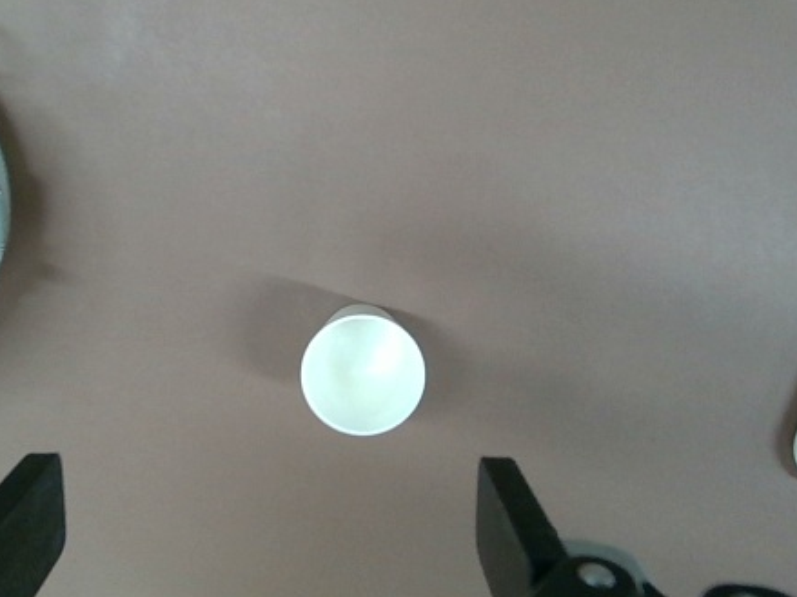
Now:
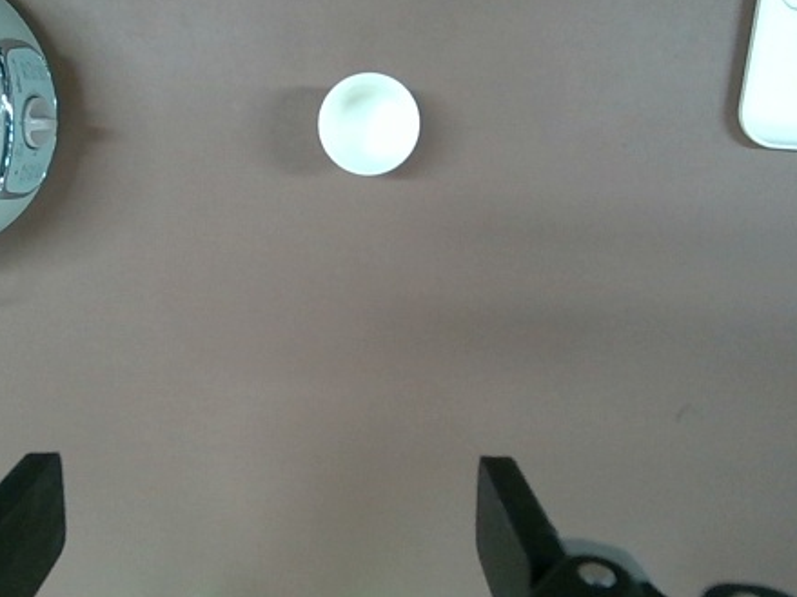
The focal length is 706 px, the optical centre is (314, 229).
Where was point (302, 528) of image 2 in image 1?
out of view
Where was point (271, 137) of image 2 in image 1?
[249, 327]
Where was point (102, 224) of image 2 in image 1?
[30, 373]
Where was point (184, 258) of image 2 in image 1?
[114, 436]
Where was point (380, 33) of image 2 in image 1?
[404, 244]
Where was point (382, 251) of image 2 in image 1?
[344, 487]
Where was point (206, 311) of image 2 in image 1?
[124, 501]
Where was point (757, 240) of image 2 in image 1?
[783, 586]
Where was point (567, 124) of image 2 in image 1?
[593, 399]
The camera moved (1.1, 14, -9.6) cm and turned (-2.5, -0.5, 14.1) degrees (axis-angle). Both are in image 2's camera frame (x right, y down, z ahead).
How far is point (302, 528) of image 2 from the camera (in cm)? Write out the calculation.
In image 1: out of view, so can't triangulate
Estimated depth: about 68.2 cm
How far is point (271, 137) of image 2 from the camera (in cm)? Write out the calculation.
In image 1: (249, 327)
Lens distortion: small
With the camera's turn undone = (249, 327) rotated by (2.5, 0.5, -14.1) degrees = (277, 308)
Parallax in y = 308 - 137 = 171 px
Pixels from centre = 308 - 229 = 79 px
Depth = (focal length * move down - pixels from centre * move ahead) / parallax = (706 * 14 - 79 * (-9.6)) / 171 = (9884 - (-758.4)) / 171 = 10642.4 / 171 = 62.2 cm
